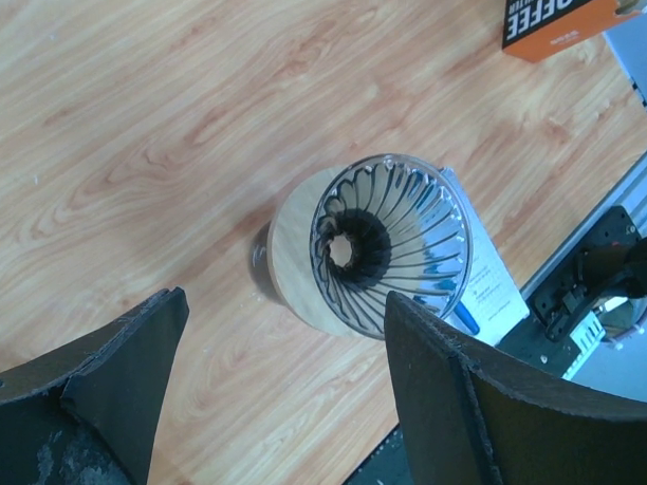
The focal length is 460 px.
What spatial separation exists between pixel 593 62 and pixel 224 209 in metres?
0.540

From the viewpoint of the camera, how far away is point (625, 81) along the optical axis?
2.170ft

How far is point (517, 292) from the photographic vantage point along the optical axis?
20.64 inches

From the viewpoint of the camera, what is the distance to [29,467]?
58 millimetres

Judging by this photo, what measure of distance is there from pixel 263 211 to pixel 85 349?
0.360 metres

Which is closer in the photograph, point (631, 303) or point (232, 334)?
point (232, 334)

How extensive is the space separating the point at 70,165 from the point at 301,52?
0.252 metres

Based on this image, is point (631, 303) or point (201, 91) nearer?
point (201, 91)

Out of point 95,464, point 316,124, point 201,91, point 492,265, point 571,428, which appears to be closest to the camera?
point 571,428

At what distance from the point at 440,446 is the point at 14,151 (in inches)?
15.92

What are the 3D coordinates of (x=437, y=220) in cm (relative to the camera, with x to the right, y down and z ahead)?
(7.2, -1.4, 30.0)

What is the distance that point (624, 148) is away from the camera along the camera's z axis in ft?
2.142

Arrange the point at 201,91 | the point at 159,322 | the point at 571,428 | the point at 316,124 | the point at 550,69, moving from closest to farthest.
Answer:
the point at 571,428
the point at 159,322
the point at 201,91
the point at 316,124
the point at 550,69

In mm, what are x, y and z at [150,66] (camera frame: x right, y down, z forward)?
(-159, -163, 409)

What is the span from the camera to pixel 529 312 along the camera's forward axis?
0.530 m

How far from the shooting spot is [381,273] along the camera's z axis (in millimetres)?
326

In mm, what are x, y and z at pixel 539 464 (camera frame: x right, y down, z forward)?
(28, 29, 62)

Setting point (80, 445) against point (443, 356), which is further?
point (443, 356)

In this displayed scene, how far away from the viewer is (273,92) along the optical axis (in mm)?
456

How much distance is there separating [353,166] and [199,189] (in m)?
0.208

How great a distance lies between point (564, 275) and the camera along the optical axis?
586 mm

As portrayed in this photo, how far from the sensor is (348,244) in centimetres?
34.1

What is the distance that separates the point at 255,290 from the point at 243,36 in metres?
0.250
